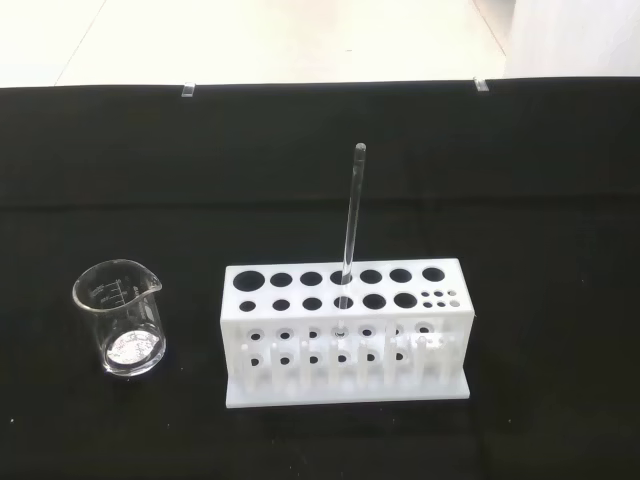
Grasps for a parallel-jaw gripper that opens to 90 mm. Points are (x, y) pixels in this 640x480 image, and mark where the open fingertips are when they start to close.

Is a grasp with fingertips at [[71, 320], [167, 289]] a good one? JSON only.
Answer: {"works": true}

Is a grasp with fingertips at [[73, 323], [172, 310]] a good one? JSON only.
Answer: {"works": true}

